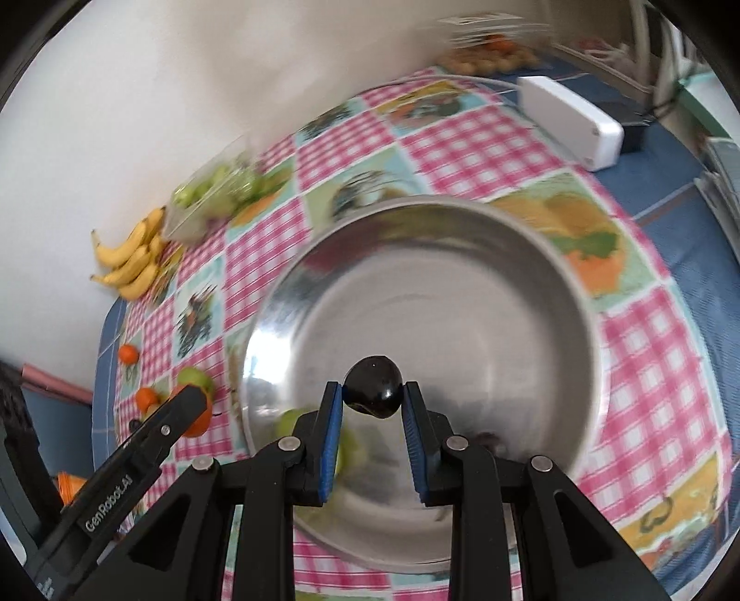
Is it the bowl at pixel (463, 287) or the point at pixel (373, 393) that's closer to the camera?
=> The point at pixel (373, 393) is nearer the lens.
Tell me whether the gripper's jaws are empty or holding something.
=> The jaws are holding something.
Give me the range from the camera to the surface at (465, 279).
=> The camera is 180 mm from the surface at (465, 279).
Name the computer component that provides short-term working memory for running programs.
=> RAM
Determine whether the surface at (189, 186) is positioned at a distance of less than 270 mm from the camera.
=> No
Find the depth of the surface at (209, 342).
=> Estimated at 279 mm.
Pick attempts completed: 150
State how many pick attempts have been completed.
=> 150 pick attempts
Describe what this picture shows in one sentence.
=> A black gripper holds a shiny dark round object over a large metal bowl on a table with a pink checked, fruit-patterned cloth, with bananas and other fruit nearby.
